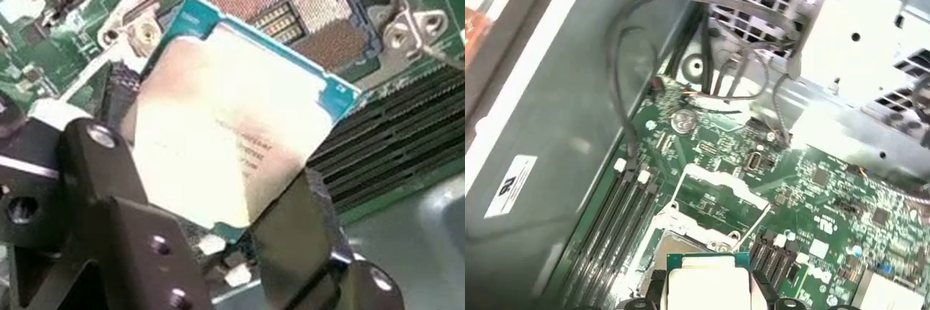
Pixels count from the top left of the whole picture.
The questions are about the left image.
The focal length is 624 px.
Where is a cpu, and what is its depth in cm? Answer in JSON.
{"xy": [233, 123], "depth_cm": 14.2}
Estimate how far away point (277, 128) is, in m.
0.144
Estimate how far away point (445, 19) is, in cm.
20.6
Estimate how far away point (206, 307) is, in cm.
8.1
